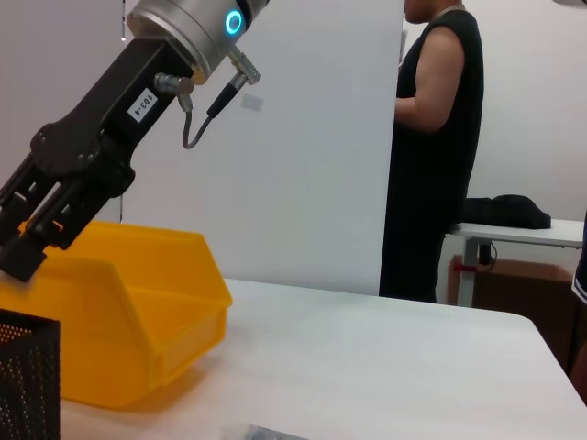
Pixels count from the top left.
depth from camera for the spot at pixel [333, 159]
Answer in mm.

806

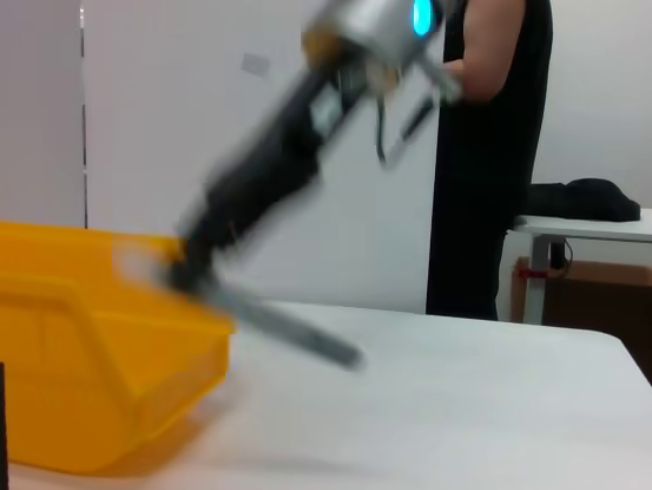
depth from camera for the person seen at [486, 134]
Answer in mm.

1332

